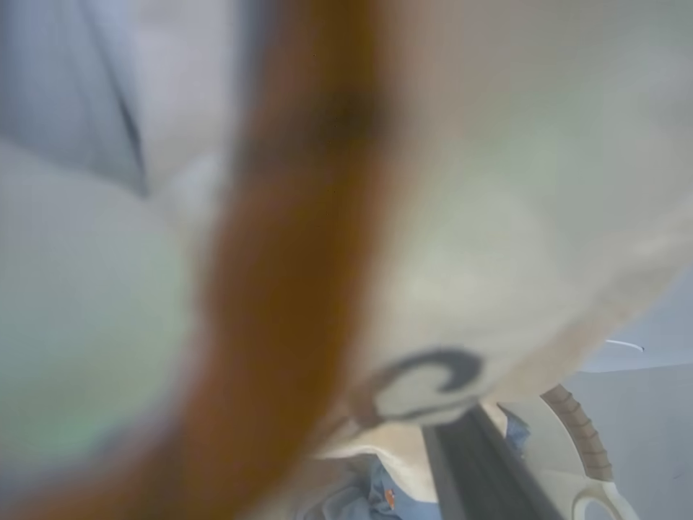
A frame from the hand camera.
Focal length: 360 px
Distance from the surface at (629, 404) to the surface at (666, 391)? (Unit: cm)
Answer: Looks like 5.3 centimetres.
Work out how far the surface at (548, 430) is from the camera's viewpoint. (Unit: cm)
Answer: The camera is 18.1 centimetres from the surface at (548, 430).
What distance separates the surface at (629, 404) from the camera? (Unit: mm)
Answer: Approximately 341 millimetres.
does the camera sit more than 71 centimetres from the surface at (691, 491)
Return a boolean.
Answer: False
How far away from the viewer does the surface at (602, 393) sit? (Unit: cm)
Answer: 33.7 centimetres.
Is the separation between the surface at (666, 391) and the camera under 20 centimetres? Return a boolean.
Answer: False
